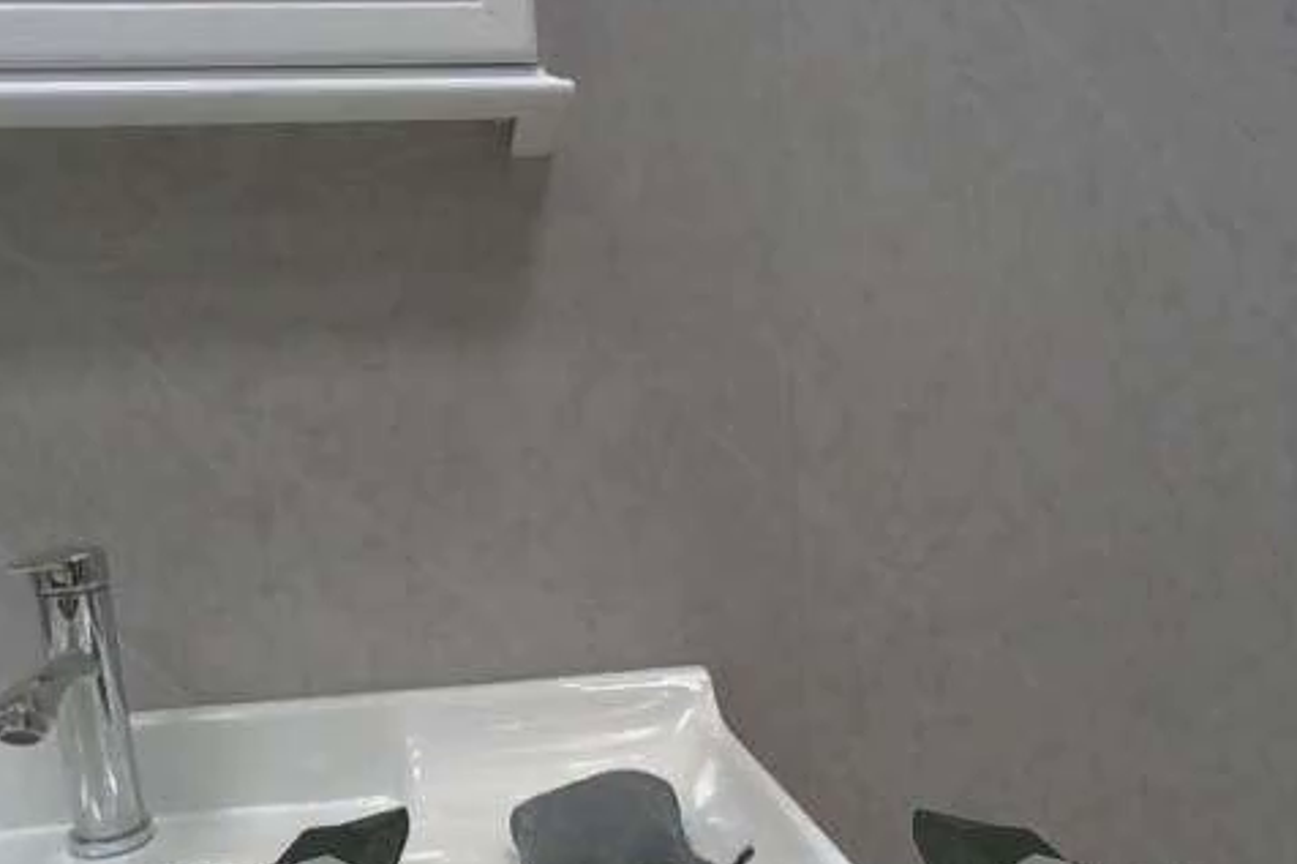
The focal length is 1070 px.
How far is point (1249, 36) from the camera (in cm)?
79.4
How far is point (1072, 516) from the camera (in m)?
0.823
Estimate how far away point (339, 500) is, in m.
0.738
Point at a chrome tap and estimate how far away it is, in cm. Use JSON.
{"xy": [88, 611], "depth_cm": 63.8}
